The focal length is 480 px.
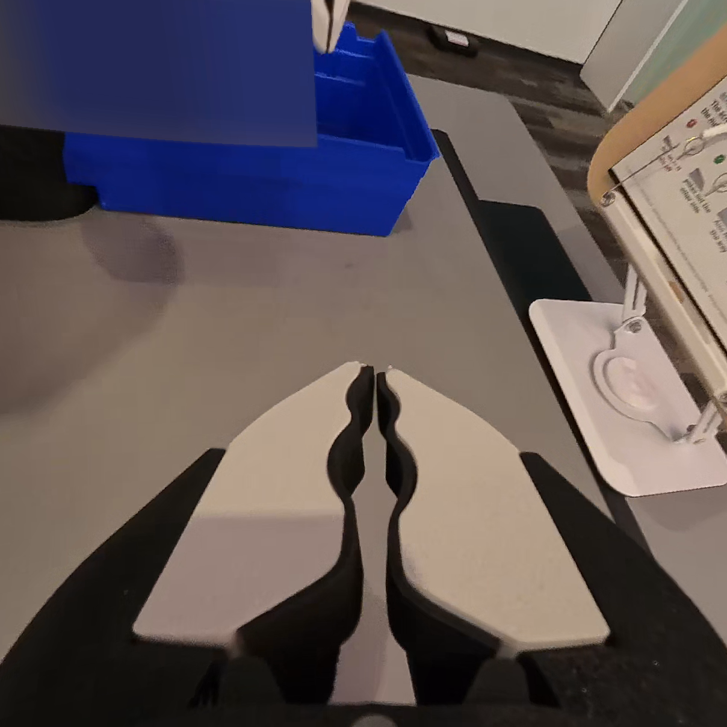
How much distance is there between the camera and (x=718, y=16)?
2825 mm

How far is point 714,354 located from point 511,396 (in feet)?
0.533

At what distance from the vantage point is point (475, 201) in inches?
24.13

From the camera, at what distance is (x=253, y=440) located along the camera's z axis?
0.316 ft

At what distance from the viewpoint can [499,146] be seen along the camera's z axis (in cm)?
71.1

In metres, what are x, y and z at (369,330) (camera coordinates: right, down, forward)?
(0.006, -0.028, 0.439)

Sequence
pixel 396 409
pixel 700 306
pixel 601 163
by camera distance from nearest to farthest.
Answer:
pixel 396 409, pixel 700 306, pixel 601 163

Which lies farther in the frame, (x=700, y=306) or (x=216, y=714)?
(x=700, y=306)

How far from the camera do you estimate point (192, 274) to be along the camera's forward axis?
0.419m

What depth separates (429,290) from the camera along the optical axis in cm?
49.3

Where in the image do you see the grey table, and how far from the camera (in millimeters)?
(236, 333), 397 millimeters

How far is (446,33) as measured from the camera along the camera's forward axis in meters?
2.775

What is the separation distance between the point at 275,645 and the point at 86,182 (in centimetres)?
43.9

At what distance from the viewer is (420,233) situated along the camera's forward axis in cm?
54.4

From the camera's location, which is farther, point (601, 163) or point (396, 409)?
point (601, 163)

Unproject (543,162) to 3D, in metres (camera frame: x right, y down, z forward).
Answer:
(0.262, -0.287, 0.725)

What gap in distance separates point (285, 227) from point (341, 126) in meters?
0.202

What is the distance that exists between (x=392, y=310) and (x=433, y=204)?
0.614ft
